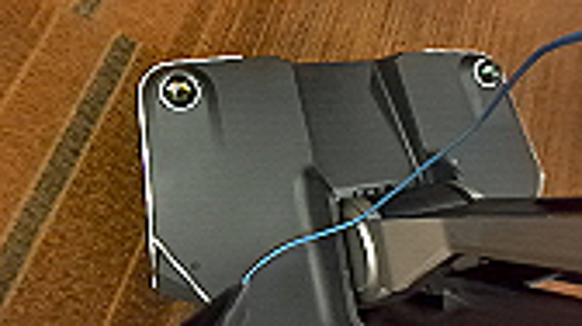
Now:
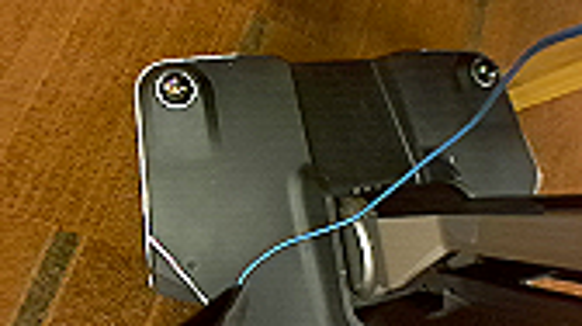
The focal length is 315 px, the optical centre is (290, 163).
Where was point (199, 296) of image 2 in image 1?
[202, 296]
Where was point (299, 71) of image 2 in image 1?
[302, 72]
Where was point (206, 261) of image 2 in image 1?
[209, 262]
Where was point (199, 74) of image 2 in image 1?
[202, 77]
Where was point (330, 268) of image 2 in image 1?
[334, 269]
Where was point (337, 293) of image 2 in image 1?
[341, 294]
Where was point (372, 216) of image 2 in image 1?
[375, 219]
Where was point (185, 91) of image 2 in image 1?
[188, 94]
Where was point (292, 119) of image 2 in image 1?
[296, 122]
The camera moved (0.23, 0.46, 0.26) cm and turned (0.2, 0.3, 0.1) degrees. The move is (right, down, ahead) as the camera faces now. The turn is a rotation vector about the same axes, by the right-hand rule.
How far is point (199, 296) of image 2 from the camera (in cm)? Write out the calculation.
In image 1: (202, 296)
Lens distortion: small
With the camera's turn undone = (202, 296) rotated by (-0.2, -0.3, -0.1) degrees = (200, 298)
Parallax in y = 298 - 296 = 2 px, too small to triangulate
Estimated depth ≈ 37.4 cm
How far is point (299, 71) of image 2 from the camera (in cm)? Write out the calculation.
In image 1: (302, 72)
Lens distortion: small
With the camera's turn undone = (302, 72) rotated by (-0.2, -0.3, -0.1) degrees = (300, 73)
Parallax in y = 73 - 71 = 2 px, too small to triangulate
Estimated depth ≈ 53.8 cm
